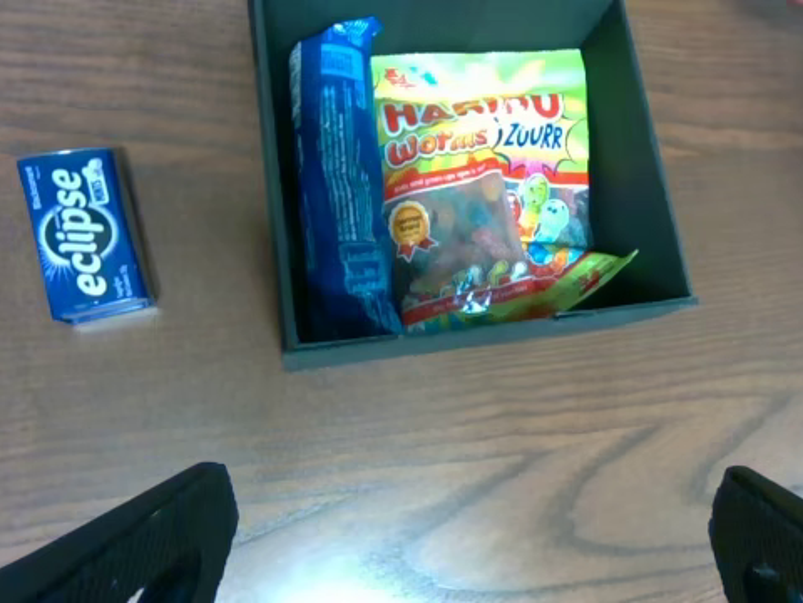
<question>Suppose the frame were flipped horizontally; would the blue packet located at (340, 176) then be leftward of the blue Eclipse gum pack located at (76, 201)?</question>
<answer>yes</answer>
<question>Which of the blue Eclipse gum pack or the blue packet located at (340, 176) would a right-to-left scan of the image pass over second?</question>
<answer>the blue Eclipse gum pack</answer>
